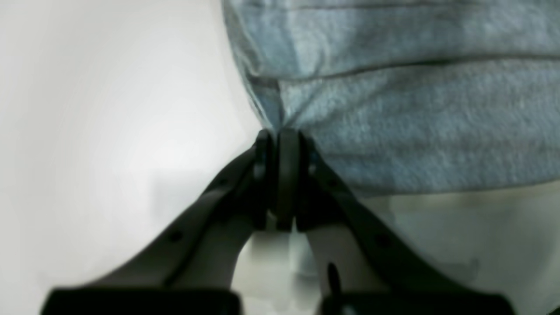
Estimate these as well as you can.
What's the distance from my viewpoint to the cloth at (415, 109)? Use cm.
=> 12.5 cm.
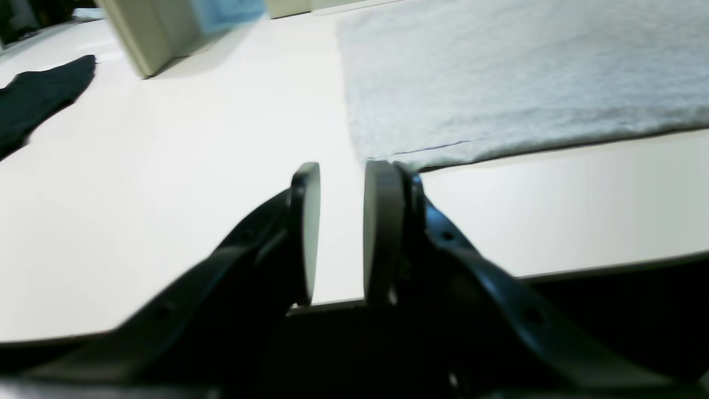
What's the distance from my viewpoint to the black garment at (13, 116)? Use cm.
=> 53.5 cm.
